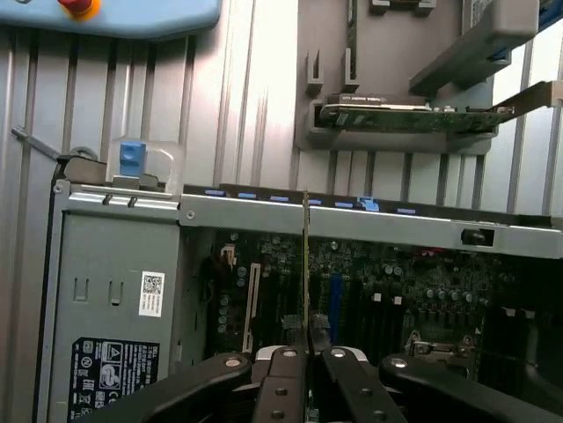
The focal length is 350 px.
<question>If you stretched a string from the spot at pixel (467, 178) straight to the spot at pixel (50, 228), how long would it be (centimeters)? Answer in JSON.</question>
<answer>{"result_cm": 38}</answer>
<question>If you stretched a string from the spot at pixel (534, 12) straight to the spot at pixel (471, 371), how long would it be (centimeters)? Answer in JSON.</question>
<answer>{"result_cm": 32}</answer>
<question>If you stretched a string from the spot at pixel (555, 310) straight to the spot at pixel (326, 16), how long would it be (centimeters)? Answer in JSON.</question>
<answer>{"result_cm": 37}</answer>
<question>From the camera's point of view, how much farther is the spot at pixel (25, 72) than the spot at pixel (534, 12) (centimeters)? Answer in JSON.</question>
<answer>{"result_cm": 12}</answer>
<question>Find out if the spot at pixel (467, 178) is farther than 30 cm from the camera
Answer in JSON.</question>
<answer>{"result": true}</answer>
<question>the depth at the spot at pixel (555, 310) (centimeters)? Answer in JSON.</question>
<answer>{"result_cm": 33}</answer>
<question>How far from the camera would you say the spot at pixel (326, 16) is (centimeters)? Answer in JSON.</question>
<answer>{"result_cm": 35}</answer>
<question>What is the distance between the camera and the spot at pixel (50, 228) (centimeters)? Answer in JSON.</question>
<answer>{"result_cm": 19}</answer>
